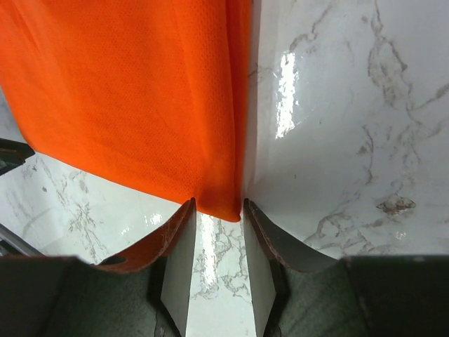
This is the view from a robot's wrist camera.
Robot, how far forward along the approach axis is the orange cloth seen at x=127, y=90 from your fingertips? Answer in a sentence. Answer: Along the gripper's pointing direction, the orange cloth seen at x=127, y=90 lies ahead of the fingertips by 6.2 cm.
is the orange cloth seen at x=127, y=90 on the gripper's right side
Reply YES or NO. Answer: NO.
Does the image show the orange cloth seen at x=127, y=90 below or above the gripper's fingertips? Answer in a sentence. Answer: The orange cloth seen at x=127, y=90 appears above the gripper's fingertips in the image.
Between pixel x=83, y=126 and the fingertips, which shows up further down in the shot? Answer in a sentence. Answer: The fingertips are further down in the shot.
